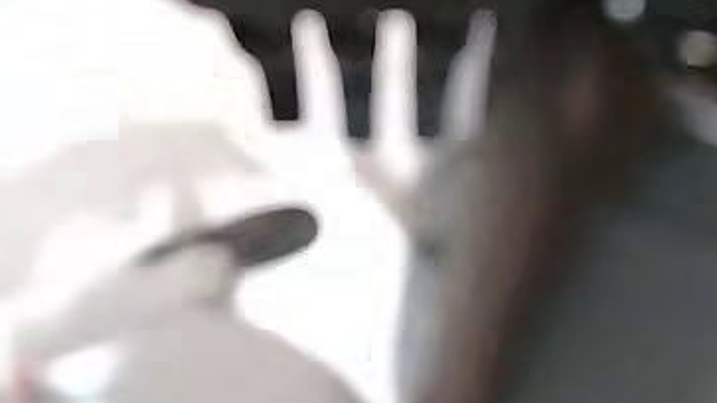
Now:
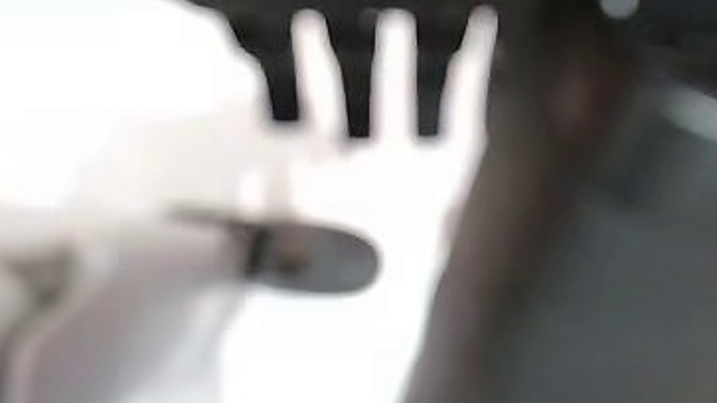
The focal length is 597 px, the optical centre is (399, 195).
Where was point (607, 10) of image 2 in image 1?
on the gripper
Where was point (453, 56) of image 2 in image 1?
on the gripper
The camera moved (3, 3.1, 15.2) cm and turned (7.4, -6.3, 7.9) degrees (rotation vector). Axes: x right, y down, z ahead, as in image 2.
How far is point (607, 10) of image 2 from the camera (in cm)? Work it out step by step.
In image 1: it moves with the camera, so can't triangulate
Depth by eye ≈ 5.4 cm
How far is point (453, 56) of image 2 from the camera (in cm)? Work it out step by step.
In image 1: it moves with the camera, so can't triangulate
Depth by eye ≈ 14.6 cm
